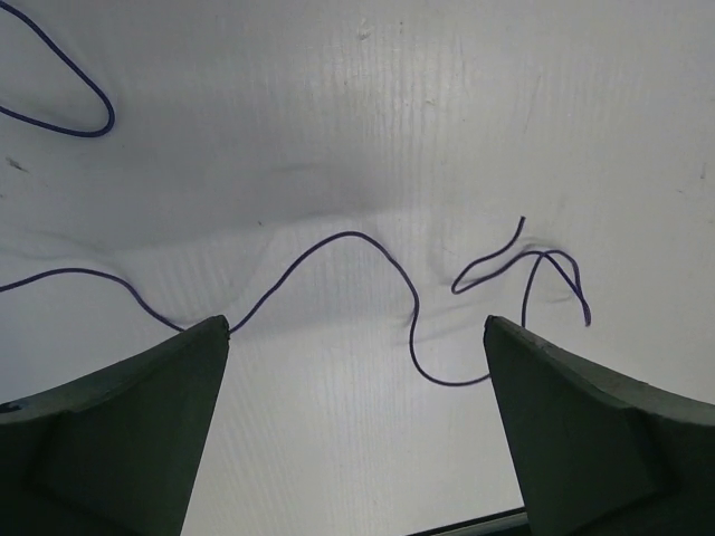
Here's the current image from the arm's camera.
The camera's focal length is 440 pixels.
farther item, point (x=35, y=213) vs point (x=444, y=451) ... point (x=444, y=451)
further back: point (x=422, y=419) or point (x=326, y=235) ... point (x=422, y=419)
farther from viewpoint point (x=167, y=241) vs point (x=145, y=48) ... point (x=167, y=241)
